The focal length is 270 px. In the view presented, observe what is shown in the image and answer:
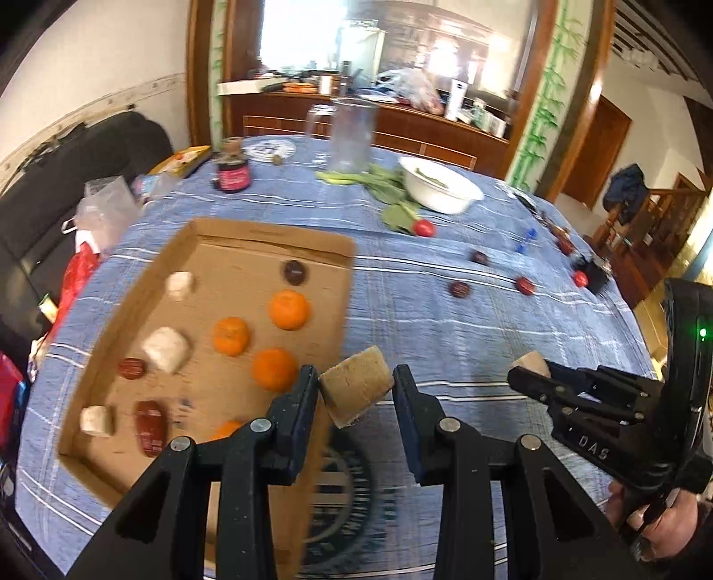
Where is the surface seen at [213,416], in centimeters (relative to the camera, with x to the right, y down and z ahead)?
(-10.8, 8.8, 17.6)

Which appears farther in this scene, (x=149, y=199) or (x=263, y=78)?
(x=263, y=78)

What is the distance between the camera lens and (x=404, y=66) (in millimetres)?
806

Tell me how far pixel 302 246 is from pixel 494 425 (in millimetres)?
264

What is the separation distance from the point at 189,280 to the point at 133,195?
867 mm

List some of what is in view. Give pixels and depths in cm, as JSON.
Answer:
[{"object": "cardboard tray", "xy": [268, 234], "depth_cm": 28.6}]

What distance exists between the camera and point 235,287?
0.864ft

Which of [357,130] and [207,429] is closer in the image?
[207,429]

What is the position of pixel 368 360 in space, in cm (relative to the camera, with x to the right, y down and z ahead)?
(0.6, 2.5, 11.1)

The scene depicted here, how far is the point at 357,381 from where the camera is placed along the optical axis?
0.352 feet

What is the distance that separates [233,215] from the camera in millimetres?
347

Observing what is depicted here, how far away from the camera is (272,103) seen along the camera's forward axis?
0.857 m

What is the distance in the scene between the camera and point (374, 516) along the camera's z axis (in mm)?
147

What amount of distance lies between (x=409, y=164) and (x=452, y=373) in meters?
0.367

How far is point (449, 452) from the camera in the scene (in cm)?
6.5

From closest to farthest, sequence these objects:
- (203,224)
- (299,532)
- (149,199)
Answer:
(299,532) → (203,224) → (149,199)

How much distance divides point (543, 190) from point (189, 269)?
126.6 cm

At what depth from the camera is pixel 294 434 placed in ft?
0.233
